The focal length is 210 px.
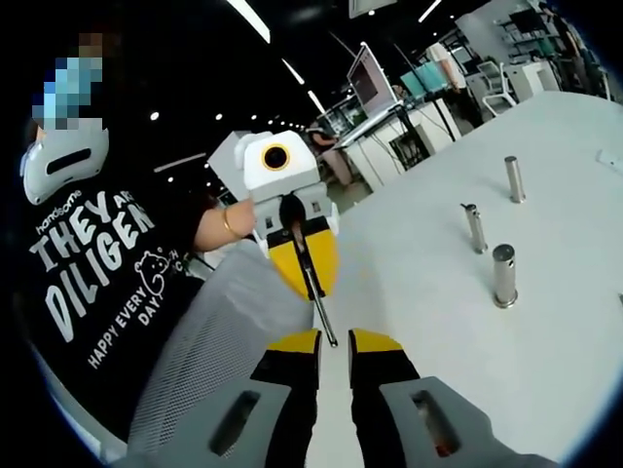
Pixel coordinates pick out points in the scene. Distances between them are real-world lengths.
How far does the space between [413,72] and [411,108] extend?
58.7 centimetres

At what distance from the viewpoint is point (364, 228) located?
1.423 ft

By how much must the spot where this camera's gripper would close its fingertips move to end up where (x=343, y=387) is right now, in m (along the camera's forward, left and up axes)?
(0.051, -0.016, -0.096)

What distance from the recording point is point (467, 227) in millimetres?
238

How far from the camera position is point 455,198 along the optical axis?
304 millimetres

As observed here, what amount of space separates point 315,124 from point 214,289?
3.928 metres

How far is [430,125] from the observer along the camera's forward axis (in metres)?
1.599

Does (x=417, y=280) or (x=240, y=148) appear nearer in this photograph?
(x=240, y=148)

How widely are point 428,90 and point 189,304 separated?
196.1 cm

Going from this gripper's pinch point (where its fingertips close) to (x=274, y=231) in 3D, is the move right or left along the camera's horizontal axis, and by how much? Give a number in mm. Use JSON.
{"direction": "left", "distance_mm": 49}

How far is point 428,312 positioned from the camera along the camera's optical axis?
0.190 m

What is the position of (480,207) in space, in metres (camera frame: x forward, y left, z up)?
(0.244, -0.235, 0.047)

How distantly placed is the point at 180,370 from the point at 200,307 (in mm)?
93

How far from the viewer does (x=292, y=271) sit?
0.149m

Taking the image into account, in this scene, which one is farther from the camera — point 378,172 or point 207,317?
point 378,172

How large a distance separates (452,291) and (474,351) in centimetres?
7.8

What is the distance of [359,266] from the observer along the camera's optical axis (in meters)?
0.341

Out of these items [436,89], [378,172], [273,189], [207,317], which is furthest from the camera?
[378,172]

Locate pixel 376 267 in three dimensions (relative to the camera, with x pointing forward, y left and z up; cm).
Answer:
(31.0, -8.0, -4.5)

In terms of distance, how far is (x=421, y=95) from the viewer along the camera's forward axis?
132.1cm

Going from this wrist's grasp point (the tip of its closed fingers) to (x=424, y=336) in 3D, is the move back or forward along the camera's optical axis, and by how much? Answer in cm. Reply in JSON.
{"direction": "forward", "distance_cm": 4.5}

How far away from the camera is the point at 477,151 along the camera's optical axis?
1.179ft

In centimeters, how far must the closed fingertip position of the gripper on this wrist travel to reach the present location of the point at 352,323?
13.6

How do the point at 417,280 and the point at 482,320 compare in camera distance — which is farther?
the point at 417,280

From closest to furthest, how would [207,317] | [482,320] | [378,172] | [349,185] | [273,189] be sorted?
[482,320]
[273,189]
[207,317]
[378,172]
[349,185]

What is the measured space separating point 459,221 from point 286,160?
0.251 meters

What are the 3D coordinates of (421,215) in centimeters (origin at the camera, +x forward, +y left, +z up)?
(33.5, -17.0, 3.9)
